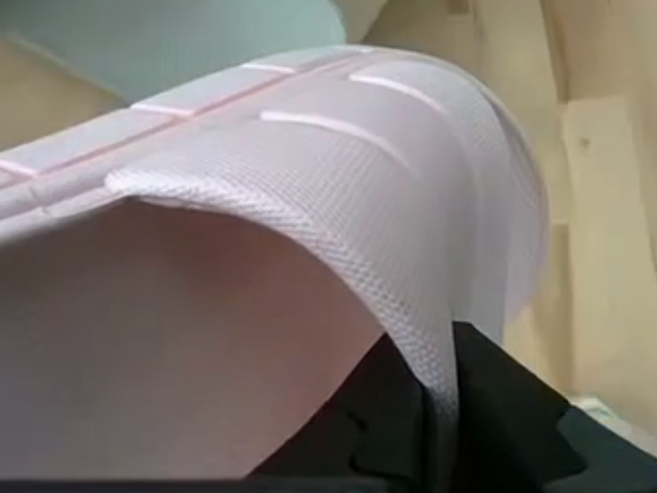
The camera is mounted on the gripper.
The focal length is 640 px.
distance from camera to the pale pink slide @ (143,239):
12 centimeters.
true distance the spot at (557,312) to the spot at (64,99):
28 centimeters.
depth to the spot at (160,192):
9 centimeters.
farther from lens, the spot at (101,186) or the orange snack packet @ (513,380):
Orange snack packet not found.
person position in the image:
Can't see any person.
